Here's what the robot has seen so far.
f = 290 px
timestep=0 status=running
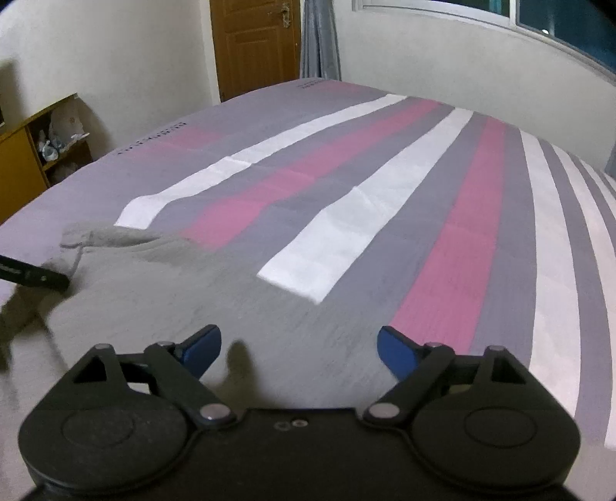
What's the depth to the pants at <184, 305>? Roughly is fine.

21 centimeters

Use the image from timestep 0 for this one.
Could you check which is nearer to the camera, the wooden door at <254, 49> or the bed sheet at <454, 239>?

the bed sheet

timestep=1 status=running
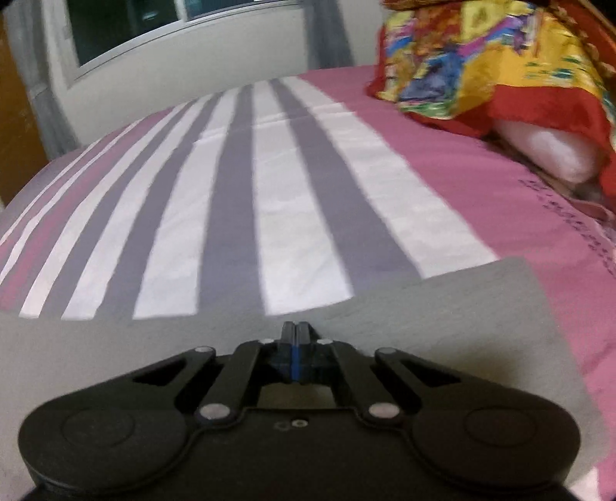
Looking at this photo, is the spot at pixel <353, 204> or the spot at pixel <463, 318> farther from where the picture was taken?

the spot at pixel <353, 204>

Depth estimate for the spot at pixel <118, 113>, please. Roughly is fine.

143 centimeters

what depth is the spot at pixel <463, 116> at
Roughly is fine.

33 centimeters

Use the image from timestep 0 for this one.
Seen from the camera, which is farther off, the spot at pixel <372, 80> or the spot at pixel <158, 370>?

the spot at pixel <372, 80>

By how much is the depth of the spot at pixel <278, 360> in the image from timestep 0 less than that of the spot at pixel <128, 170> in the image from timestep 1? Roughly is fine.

25 centimeters

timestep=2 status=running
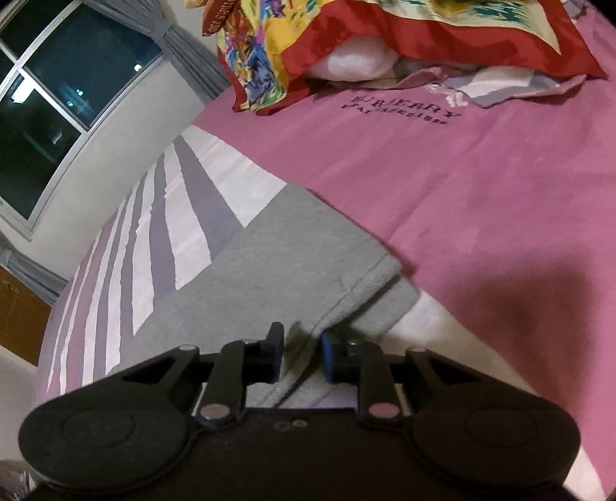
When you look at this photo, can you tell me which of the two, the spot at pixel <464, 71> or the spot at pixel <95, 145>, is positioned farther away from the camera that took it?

the spot at pixel <95, 145>

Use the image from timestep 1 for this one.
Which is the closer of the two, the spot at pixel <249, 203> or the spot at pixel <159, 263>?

the spot at pixel <159, 263>

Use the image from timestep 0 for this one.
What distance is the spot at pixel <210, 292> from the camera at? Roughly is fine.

22 centimeters

